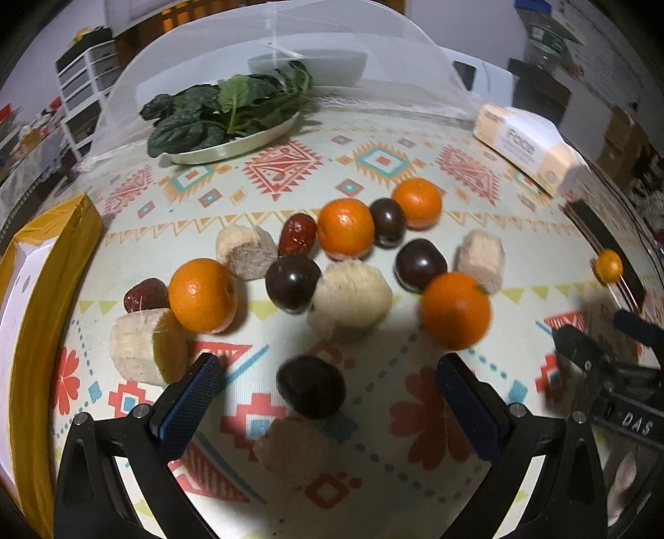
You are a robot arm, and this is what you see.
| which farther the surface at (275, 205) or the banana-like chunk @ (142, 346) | surface at (275, 205) |
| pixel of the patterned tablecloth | (416, 171) |
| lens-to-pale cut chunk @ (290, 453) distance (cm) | 7.7 |
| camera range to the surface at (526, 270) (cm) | 14.4 |
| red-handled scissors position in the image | No red-handled scissors in this image. |
